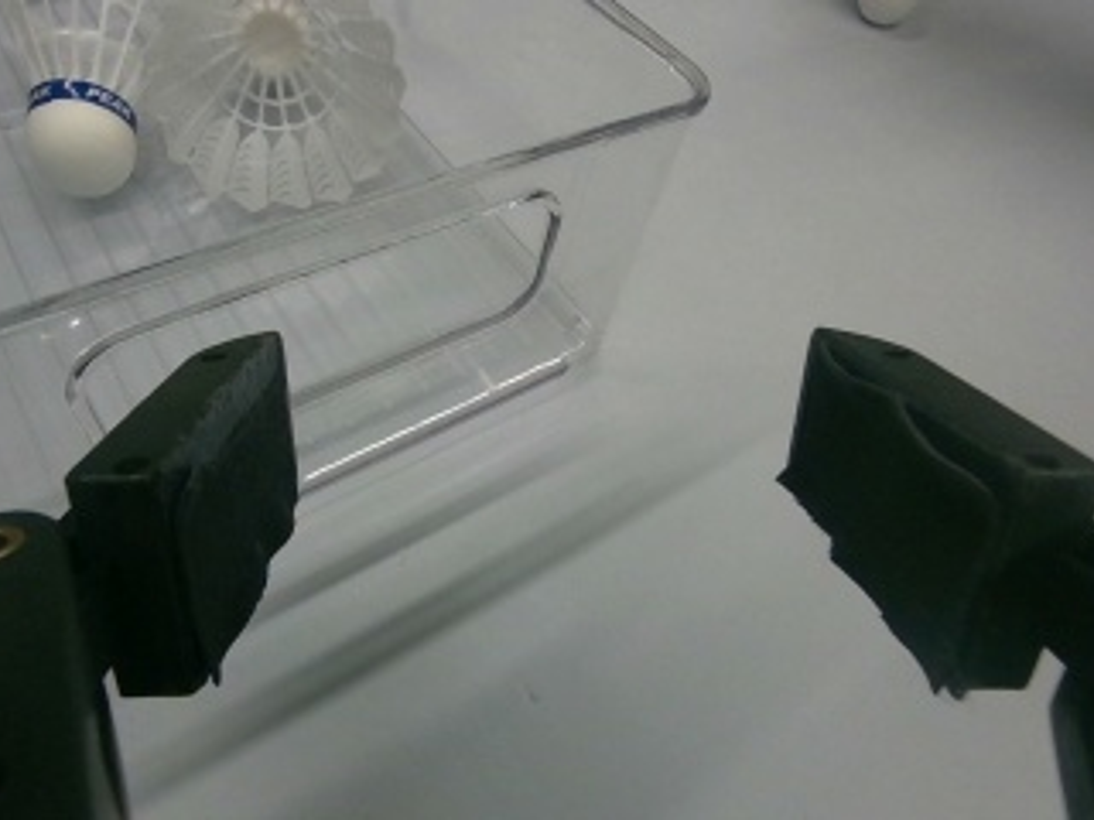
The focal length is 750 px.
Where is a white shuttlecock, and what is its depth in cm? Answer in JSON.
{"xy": [271, 97], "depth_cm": 22.5}
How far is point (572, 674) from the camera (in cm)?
14.9
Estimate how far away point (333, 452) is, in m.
0.171
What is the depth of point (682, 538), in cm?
17.0
